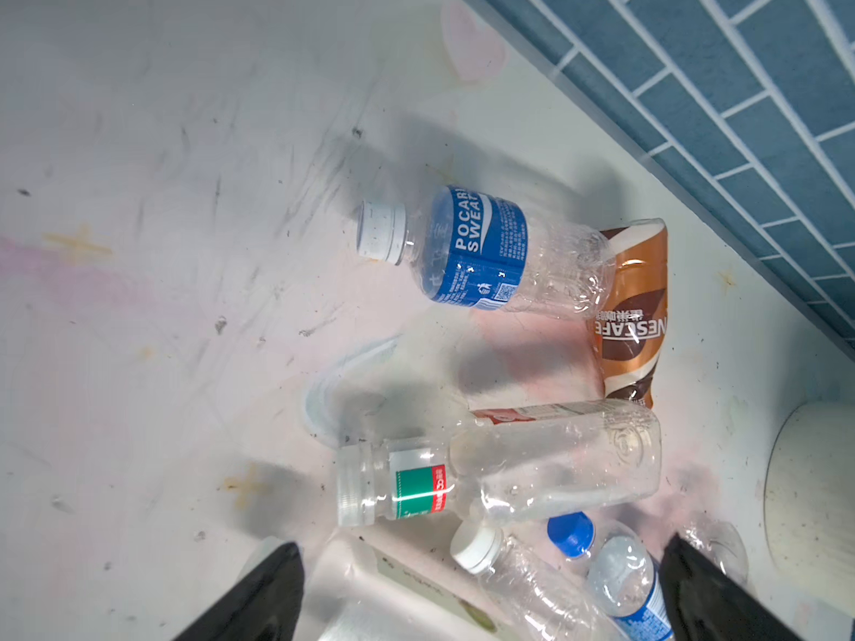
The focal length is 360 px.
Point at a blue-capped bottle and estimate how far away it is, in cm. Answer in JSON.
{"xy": [608, 558], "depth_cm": 27.4}
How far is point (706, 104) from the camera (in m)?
0.304
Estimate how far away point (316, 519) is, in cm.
21.8
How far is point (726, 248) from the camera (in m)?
0.395
